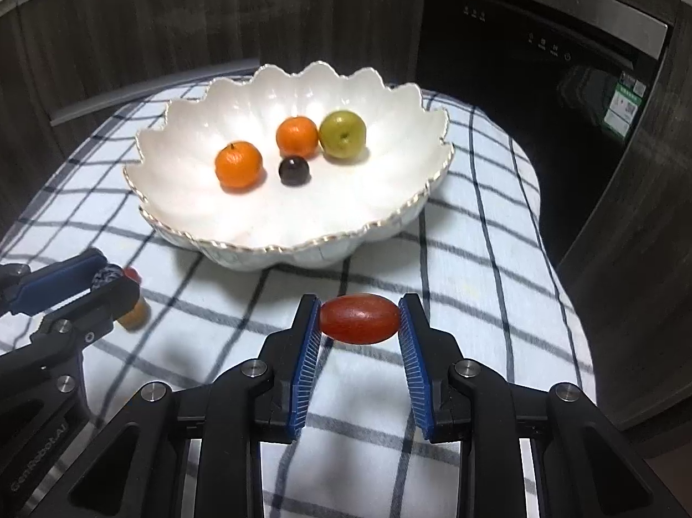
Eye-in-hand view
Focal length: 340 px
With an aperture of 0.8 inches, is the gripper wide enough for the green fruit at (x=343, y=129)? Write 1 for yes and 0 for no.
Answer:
0
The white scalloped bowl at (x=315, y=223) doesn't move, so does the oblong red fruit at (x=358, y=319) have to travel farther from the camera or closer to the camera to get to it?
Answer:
farther
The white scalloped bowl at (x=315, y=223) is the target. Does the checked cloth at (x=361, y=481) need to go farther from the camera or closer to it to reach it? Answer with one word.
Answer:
farther
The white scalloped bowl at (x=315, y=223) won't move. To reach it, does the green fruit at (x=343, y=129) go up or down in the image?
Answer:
down
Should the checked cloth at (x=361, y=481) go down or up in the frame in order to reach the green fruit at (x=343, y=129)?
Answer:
up
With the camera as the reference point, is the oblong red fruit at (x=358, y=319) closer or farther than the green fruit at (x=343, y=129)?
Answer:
closer
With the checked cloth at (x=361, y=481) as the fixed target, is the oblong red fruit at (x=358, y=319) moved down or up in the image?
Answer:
down
